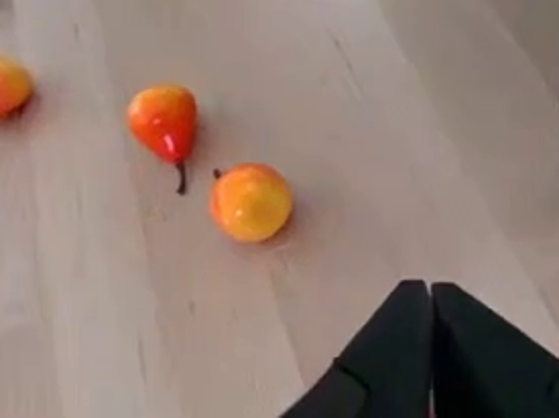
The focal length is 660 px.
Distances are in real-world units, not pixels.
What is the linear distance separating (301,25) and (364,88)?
55mm

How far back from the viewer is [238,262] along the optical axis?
0.916ft

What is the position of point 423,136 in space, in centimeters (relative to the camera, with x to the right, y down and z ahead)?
(6.2, -3.1, 27.9)

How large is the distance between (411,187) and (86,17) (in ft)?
0.721

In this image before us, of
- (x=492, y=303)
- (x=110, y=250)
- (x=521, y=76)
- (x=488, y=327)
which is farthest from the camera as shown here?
(x=110, y=250)

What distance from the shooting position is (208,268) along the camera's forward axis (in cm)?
28.2

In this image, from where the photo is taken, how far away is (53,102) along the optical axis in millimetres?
357

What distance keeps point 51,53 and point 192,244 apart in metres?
0.156

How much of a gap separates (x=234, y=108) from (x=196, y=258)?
77mm

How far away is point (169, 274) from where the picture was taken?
0.287 m

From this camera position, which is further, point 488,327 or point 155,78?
point 155,78

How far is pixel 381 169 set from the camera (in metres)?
0.279

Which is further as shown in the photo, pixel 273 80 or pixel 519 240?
pixel 273 80

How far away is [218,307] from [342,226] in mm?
60

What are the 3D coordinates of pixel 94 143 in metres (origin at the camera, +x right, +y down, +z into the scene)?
(-0.088, -0.032, 0.336)

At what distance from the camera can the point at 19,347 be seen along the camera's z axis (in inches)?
11.55

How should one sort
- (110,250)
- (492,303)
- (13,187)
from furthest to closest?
(13,187) > (110,250) > (492,303)

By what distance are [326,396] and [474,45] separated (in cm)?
25.8

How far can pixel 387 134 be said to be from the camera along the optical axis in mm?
285

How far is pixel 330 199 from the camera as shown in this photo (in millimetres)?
279

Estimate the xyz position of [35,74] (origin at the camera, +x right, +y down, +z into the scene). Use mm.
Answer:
(-128, -72, 372)

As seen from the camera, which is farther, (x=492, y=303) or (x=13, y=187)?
(x=13, y=187)

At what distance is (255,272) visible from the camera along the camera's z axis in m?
0.275
